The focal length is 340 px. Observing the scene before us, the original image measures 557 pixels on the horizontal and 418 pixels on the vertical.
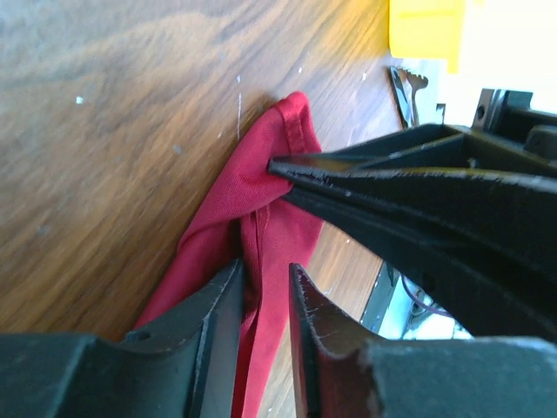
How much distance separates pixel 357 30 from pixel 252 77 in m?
0.13

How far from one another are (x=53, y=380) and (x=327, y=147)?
0.21 m

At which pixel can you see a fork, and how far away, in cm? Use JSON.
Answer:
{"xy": [416, 82], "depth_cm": 37.3}

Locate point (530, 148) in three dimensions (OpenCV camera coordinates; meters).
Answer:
(0.076, -0.020, 0.103)

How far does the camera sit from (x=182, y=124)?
4.60 inches

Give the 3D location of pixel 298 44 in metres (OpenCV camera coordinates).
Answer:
(0.007, -0.084, 0.171)

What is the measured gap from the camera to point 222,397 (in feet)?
0.31

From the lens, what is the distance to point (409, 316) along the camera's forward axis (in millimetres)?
850

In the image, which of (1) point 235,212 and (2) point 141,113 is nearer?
(2) point 141,113

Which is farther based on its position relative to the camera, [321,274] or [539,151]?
[321,274]

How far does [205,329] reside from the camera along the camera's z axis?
0.08 metres

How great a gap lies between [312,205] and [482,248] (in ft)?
0.21

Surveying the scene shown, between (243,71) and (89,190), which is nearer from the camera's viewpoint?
(89,190)

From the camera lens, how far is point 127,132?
0.10m

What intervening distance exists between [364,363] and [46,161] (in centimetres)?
8.7

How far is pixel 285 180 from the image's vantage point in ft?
0.48

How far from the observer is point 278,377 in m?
0.24

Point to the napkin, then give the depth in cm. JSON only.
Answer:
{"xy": [278, 219], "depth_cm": 17.0}

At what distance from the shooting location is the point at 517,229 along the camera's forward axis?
3.34 inches
